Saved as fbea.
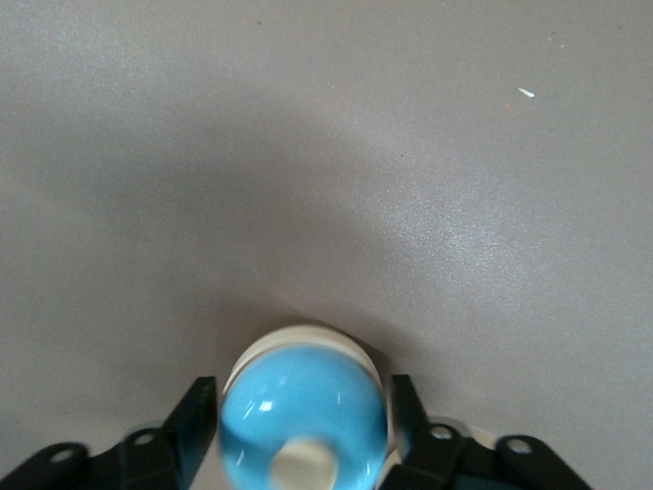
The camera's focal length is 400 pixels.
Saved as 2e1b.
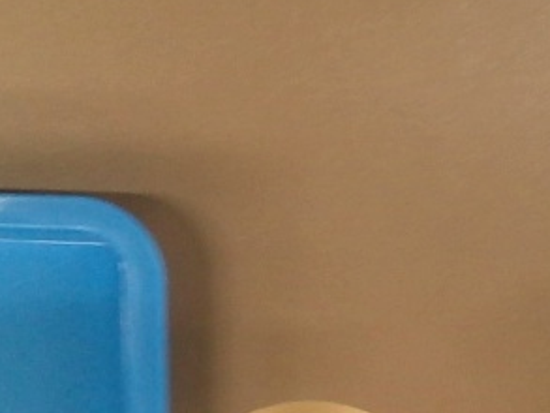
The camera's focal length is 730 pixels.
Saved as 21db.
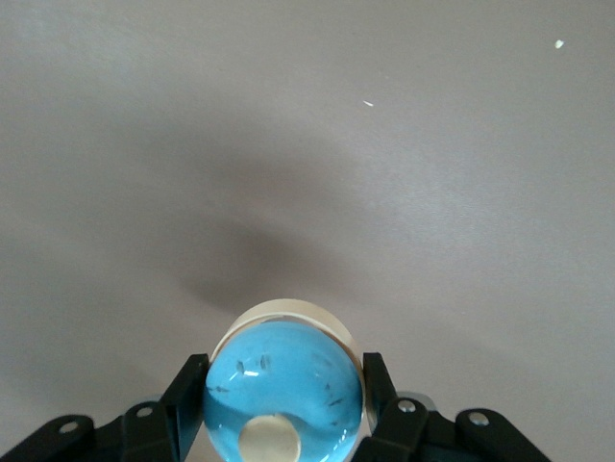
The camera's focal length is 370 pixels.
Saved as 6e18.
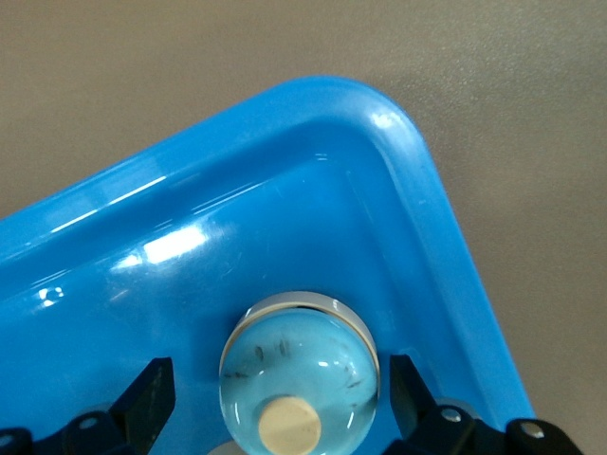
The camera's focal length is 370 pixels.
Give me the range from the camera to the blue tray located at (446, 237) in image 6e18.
5 inches
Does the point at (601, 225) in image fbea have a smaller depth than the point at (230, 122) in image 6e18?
no
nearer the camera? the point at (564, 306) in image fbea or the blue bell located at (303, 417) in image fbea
the blue bell located at (303, 417) in image fbea
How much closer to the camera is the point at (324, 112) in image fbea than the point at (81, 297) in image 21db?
5 inches
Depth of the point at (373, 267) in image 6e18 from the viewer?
6 inches
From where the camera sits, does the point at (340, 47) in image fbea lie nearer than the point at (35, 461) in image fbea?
no
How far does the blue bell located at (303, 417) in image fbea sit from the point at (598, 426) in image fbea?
5 inches
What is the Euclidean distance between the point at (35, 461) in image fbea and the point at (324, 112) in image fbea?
5 inches
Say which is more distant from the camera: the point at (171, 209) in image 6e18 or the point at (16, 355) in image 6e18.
the point at (16, 355) in image 6e18
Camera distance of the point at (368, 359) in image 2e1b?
13 inches
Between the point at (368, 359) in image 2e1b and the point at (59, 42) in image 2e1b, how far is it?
8 inches
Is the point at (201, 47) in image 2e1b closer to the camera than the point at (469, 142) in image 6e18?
no
